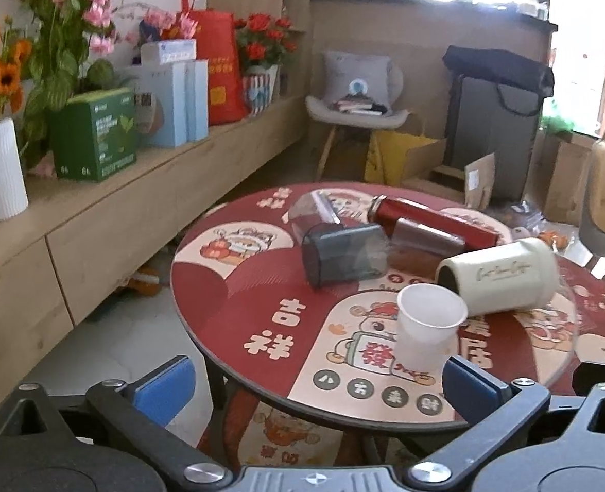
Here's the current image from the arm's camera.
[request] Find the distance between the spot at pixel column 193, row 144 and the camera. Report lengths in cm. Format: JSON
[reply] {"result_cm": 104.1}
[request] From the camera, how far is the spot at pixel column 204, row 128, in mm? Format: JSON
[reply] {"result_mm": 1066}
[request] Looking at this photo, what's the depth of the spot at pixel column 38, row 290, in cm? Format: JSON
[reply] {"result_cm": 58.5}
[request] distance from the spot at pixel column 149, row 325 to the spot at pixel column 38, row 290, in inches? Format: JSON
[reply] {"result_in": 18.1}
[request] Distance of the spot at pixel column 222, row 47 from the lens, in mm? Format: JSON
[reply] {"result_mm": 1118}
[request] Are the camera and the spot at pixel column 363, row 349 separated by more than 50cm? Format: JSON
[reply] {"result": false}
